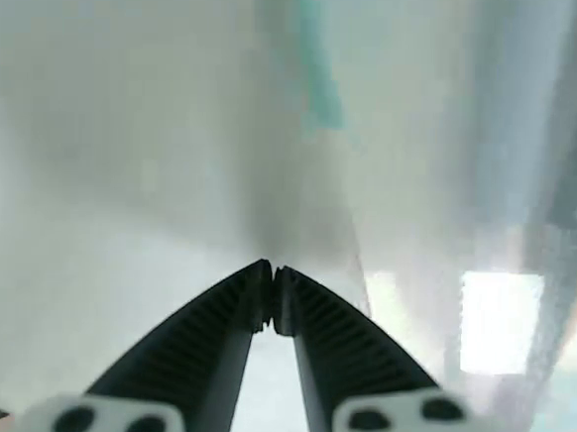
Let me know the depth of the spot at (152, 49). Close to 12cm.
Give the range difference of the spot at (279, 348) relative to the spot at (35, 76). Roughly 5cm farther from the camera.
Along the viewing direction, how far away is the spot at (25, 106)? Depth: 13cm.
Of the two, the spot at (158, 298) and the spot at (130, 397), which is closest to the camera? the spot at (130, 397)
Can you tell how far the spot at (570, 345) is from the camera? Approximately 16cm.
